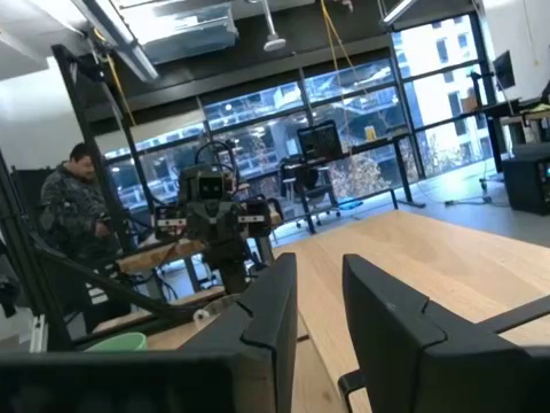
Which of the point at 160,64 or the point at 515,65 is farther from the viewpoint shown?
the point at 160,64

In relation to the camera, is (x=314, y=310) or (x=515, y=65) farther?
(x=515, y=65)

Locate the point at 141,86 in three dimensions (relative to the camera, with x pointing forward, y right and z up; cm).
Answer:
(441.8, -155.5, 140.1)

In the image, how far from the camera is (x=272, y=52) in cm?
449.5

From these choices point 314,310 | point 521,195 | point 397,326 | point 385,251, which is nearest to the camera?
point 397,326

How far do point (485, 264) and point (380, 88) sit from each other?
4732mm

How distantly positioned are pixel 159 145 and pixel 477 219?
11.745ft

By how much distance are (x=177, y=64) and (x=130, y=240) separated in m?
3.102

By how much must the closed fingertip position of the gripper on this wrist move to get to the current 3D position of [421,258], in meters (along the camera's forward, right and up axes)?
(0.223, 0.117, -0.029)

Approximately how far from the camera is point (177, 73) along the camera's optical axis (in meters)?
4.444

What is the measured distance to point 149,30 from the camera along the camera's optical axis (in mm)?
3721

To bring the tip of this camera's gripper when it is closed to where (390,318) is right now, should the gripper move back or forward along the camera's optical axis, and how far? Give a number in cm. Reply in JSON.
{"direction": "back", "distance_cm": 3.6}

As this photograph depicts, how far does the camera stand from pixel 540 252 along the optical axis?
0.269 m

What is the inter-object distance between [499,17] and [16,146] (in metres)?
5.168

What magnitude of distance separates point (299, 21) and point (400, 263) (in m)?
4.758

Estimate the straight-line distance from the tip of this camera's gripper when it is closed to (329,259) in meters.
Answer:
0.308

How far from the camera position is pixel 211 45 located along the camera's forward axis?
14.180 ft

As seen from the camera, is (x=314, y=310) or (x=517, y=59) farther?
(x=517, y=59)

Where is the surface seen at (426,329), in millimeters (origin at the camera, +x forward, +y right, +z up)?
(64, 27, -21)

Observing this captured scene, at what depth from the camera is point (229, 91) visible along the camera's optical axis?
451.6 centimetres

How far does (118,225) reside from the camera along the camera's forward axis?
1.964 meters

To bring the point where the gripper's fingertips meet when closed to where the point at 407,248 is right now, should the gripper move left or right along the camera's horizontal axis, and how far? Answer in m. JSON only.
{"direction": "right", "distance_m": 0.118}

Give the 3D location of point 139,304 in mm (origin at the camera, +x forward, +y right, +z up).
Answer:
(747, -267, -193)

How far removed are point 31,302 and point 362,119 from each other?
4.384 metres

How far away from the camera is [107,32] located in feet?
10.036

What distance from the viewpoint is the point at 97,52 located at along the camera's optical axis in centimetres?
378.4

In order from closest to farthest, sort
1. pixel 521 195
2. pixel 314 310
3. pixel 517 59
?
pixel 314 310, pixel 521 195, pixel 517 59
